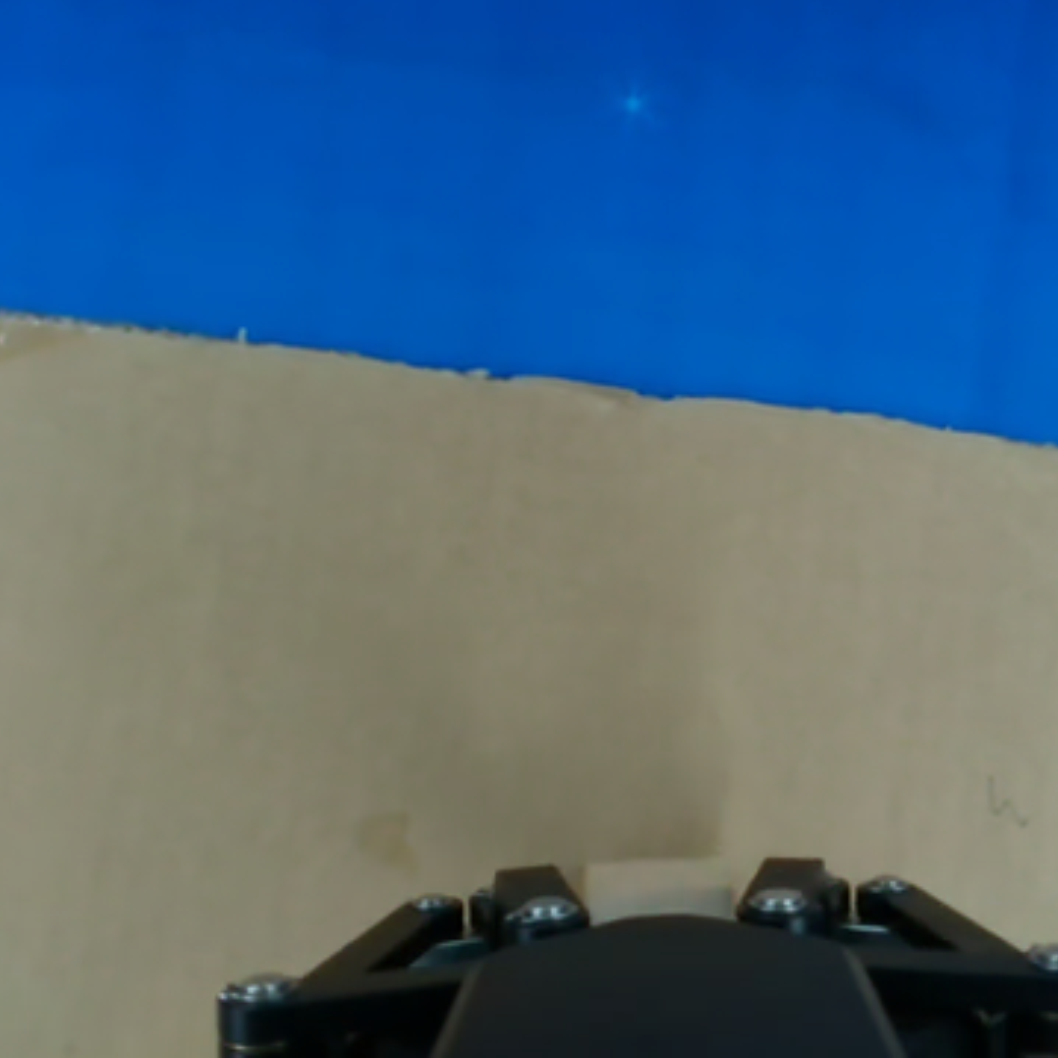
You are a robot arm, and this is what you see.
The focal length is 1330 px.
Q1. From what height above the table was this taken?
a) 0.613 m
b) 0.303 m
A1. b

